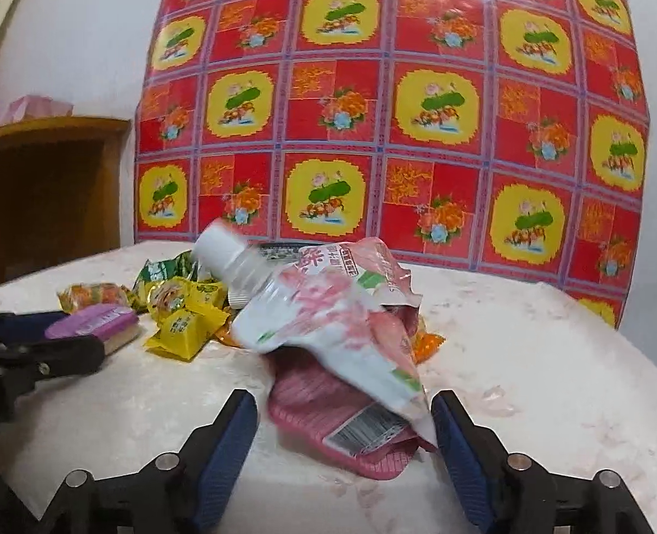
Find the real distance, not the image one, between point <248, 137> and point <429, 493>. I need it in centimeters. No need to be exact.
Approximately 50 centimeters

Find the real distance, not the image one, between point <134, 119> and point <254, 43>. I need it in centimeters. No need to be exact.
Approximately 27 centimeters

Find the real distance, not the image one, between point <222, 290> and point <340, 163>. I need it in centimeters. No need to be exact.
Approximately 31 centimeters

